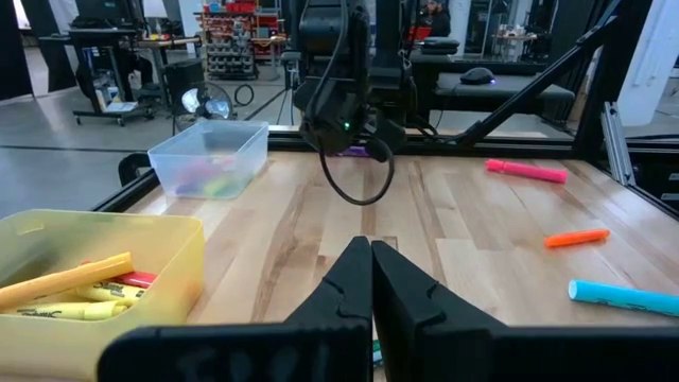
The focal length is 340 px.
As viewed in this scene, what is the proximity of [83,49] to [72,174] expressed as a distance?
163.0 cm

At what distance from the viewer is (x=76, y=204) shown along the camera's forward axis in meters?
2.13

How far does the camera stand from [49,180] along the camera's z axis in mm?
2421

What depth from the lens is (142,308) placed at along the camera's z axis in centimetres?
22.3

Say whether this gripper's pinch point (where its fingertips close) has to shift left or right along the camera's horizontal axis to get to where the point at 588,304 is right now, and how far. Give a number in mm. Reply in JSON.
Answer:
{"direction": "right", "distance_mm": 211}

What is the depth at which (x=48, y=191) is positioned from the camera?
7.503ft

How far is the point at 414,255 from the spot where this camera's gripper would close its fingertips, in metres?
0.28

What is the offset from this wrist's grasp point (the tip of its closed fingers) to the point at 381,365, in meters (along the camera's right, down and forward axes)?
(0.019, 0.108, 0.143)

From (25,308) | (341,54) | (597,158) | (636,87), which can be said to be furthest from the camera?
(636,87)

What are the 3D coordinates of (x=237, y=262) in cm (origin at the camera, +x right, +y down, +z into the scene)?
(-11.1, 7.2, 36.0)

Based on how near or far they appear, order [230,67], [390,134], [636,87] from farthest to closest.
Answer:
[230,67]
[636,87]
[390,134]

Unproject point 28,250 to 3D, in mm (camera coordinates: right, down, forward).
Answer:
(-298, 54, 322)

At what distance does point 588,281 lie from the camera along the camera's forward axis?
333 mm

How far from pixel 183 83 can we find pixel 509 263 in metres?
3.82

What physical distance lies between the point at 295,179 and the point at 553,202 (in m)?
0.38

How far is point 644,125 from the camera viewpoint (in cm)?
333.2

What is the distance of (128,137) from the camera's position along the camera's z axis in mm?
3250

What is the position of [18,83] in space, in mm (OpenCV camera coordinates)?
(-3634, -1243, 3817)

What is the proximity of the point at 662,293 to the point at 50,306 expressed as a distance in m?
0.55

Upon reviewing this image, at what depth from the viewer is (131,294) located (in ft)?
0.97

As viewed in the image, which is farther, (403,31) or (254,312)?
(403,31)

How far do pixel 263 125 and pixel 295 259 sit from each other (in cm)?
31.1

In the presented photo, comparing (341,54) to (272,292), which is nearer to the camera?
(272,292)

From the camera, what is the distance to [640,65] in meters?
3.11

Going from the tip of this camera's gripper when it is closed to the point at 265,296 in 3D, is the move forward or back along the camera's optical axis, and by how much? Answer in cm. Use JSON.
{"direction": "forward", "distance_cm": 20.6}

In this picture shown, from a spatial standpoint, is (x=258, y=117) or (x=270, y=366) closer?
(x=270, y=366)

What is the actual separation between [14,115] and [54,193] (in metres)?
2.68
